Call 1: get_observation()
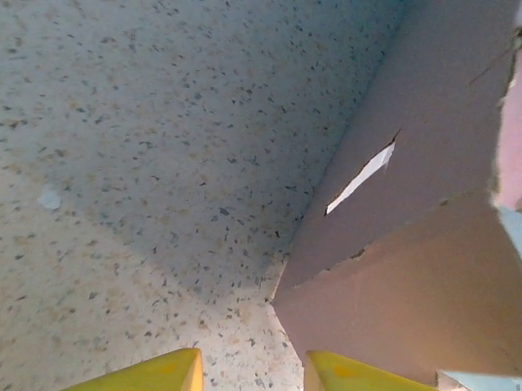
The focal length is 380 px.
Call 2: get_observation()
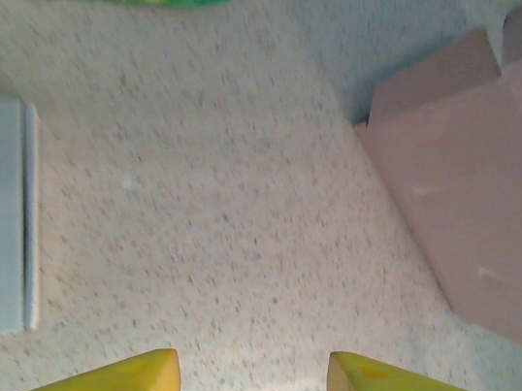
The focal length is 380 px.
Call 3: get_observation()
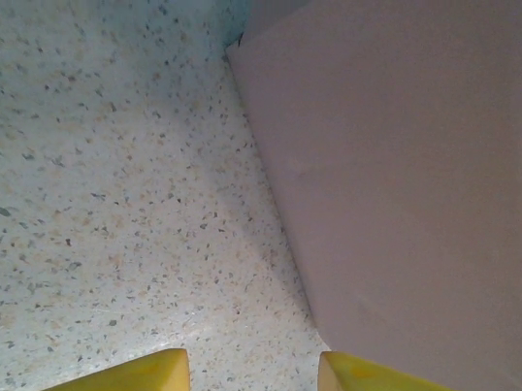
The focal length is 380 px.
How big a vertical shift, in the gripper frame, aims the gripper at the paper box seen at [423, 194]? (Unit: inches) 1.0 up
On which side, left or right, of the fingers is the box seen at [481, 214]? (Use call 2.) right
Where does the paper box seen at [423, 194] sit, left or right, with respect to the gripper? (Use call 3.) right
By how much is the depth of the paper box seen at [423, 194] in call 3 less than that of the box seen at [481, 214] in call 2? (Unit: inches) 4.4
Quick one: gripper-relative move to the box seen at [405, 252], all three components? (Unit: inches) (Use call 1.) 1.3 to the right, 1.3 up, 0.1 forward
